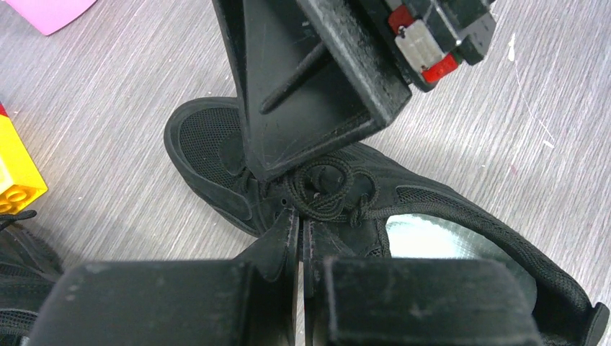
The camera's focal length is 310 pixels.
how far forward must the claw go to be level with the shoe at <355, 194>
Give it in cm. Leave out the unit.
1.3
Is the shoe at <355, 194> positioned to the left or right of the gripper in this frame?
right
